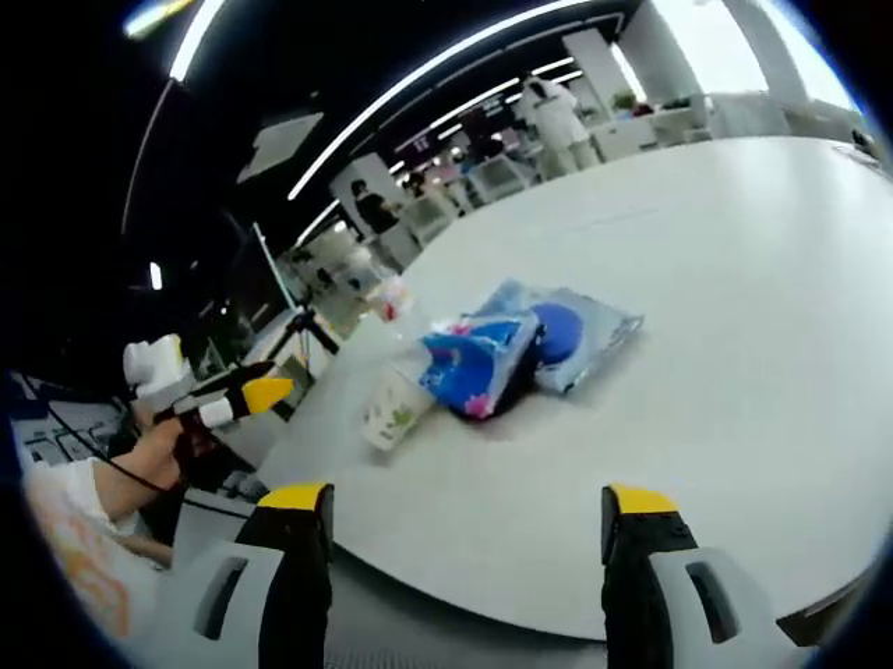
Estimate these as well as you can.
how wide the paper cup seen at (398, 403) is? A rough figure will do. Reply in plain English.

To fit around the paper cup seen at (398, 403), the fingers should spread 0.05 meters.

